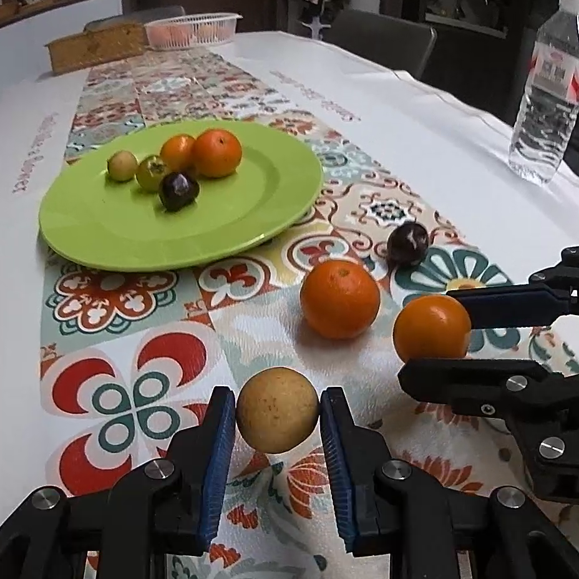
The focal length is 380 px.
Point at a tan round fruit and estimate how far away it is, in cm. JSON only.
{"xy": [276, 404], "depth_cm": 11.7}
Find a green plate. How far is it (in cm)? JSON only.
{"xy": [102, 224], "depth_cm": 25.2}
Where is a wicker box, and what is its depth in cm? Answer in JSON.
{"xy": [85, 49], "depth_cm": 72.9}
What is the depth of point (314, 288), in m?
0.179
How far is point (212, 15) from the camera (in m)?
0.894
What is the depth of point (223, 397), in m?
0.118
